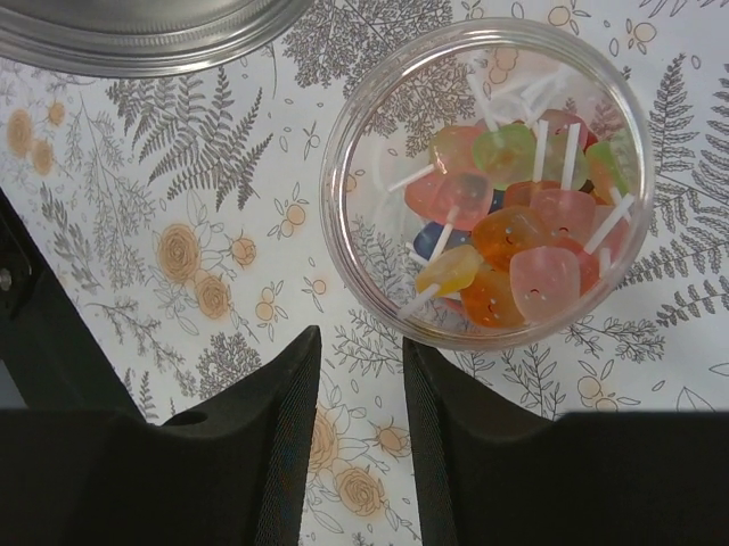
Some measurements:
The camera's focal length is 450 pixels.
Which of the surface at (39, 124) and the surface at (330, 460) is the camera farther from?
Answer: The surface at (39, 124).
How far does the surface at (99, 154) lie from the point of view of this shot (inches)?
Answer: About 13.0 inches.
Measure how far the surface at (476, 341) and the surface at (516, 328) are from each other. In inches, please.
Answer: About 0.5 inches.
